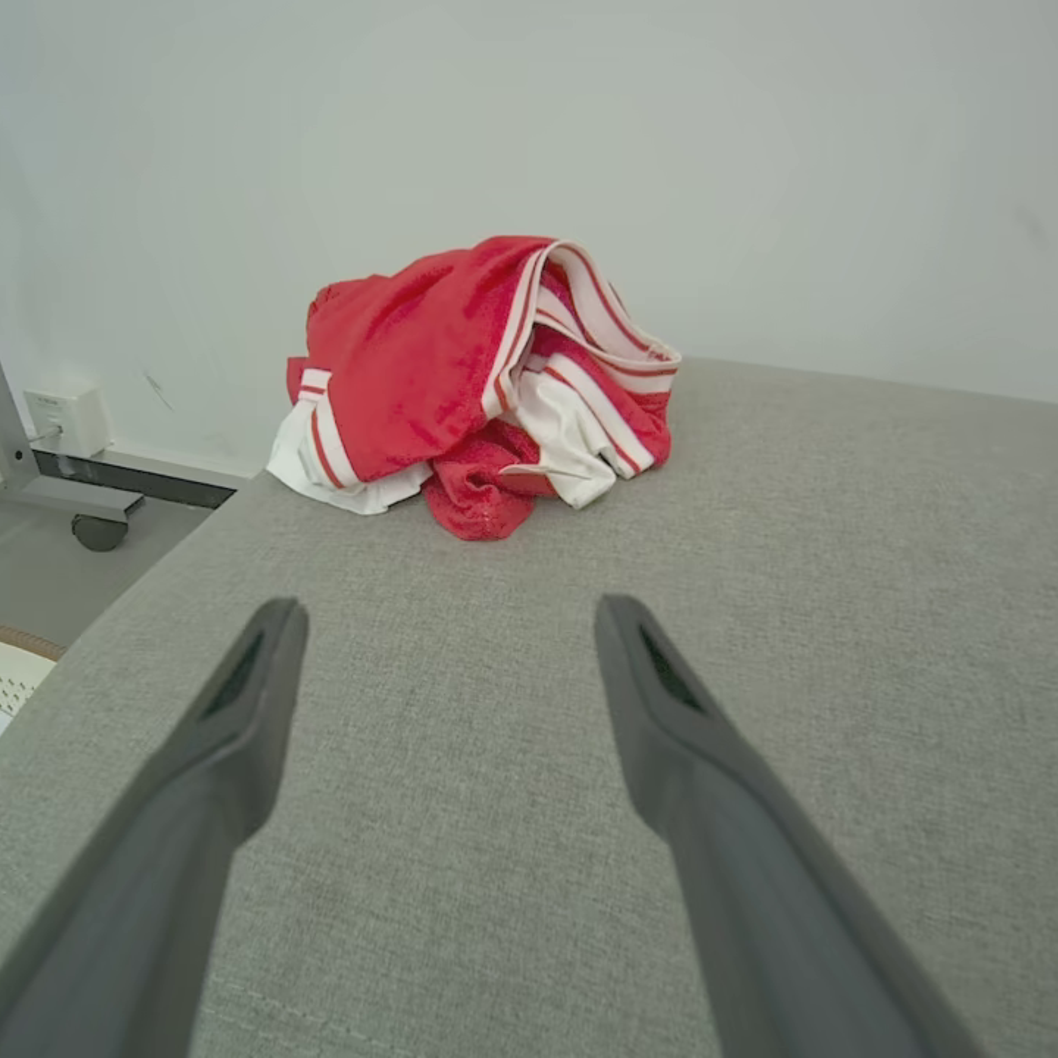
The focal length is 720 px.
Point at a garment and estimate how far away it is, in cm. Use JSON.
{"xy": [482, 379], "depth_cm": 32.5}
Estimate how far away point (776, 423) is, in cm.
39.0
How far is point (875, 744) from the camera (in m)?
0.22
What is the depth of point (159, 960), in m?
0.06
